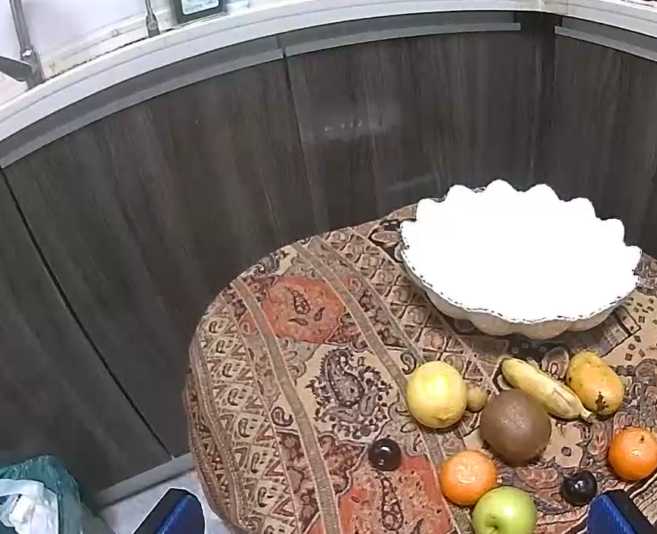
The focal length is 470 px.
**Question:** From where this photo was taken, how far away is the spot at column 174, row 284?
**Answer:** approx. 69.7 centimetres

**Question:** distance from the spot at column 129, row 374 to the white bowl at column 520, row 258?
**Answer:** approx. 64.0 centimetres

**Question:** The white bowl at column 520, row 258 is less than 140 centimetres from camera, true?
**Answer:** yes

